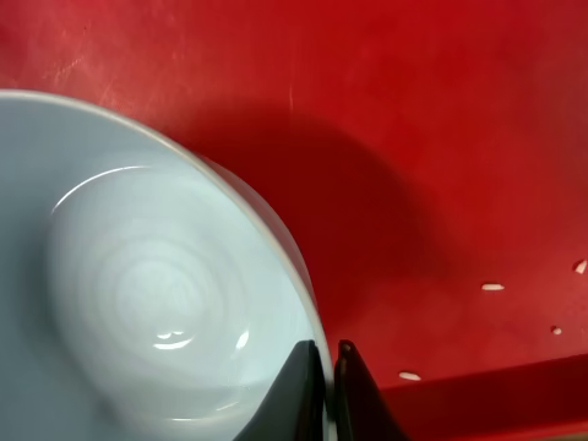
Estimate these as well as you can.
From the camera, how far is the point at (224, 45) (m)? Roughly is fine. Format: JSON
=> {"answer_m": 0.11}
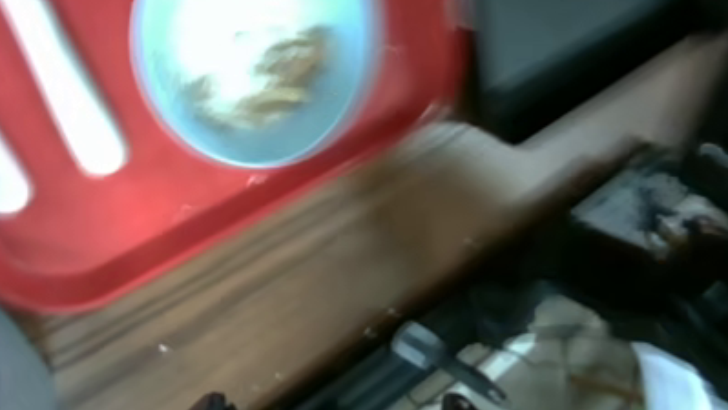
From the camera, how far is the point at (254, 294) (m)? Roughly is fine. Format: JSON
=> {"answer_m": 0.37}
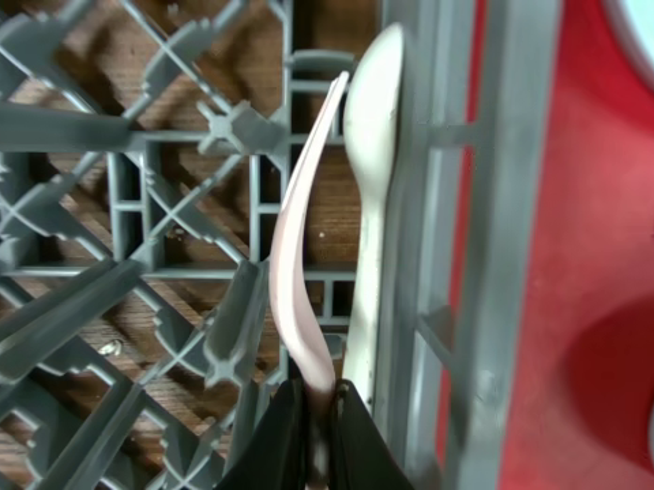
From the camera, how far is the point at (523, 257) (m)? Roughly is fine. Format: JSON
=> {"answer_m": 0.09}
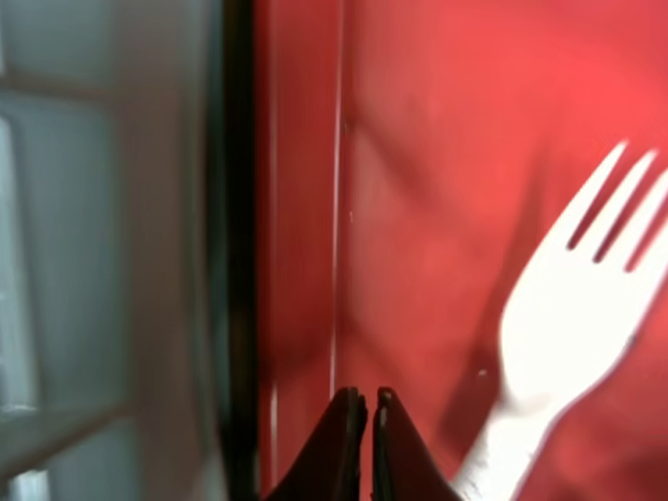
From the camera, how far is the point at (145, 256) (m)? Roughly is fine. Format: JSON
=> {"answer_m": 0.08}
